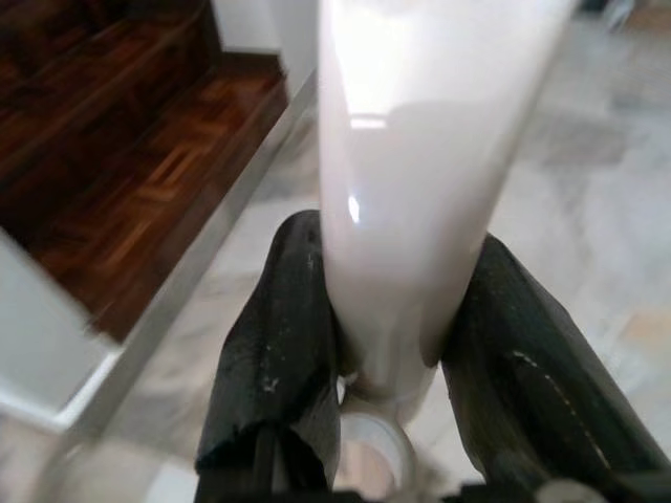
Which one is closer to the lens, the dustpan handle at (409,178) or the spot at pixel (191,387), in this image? the dustpan handle at (409,178)
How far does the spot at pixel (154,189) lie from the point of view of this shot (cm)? 95.7 centimeters
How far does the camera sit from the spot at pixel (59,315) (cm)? 69.7 centimeters
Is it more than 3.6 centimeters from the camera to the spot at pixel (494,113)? yes
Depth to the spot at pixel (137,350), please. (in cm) 85.0 centimeters
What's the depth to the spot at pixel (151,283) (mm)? 856 millimeters
